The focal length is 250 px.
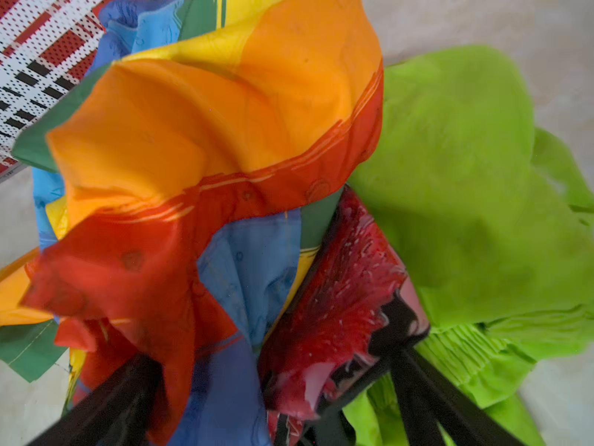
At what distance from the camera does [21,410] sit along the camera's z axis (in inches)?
12.19

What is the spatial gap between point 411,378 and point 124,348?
9.5cm

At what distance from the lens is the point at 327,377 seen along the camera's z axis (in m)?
0.100

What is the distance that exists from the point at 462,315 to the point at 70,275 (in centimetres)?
16.2

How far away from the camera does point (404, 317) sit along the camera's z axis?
0.329 ft

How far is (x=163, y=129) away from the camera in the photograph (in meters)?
0.081

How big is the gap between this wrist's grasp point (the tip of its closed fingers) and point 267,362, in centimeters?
3.4

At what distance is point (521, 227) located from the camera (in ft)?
0.369

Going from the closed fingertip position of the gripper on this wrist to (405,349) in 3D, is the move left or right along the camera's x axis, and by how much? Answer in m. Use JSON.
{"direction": "right", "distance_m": 0.047}

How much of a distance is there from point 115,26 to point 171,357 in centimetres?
22.3

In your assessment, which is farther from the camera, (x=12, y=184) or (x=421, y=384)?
(x=12, y=184)

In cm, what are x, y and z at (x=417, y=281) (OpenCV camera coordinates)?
(6.5, 3.0, 14.4)

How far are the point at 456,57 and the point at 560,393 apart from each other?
19.6cm

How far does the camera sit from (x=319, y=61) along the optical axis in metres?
0.103

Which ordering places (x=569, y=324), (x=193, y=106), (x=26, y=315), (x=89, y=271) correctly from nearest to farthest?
(x=89, y=271) → (x=193, y=106) → (x=569, y=324) → (x=26, y=315)

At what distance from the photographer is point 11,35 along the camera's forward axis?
291mm

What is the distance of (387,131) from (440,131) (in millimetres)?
25

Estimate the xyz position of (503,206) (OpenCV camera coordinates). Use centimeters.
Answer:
(8.9, -0.7, 11.6)

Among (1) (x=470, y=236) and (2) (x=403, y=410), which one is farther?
(1) (x=470, y=236)

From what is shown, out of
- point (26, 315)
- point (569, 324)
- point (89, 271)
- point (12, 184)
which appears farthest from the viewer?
point (12, 184)

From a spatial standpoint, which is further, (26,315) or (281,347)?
(26,315)

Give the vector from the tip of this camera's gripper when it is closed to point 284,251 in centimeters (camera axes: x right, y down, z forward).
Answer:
(0.3, -3.7, 1.8)

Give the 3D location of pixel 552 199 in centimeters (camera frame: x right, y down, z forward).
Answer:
(10.9, -1.0, 11.5)

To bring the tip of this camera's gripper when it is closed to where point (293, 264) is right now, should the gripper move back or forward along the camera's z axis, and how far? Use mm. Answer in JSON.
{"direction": "forward", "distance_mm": 20}

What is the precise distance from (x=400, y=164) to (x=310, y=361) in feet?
0.335

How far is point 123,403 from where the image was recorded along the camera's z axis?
0.230ft

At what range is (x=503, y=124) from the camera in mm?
127
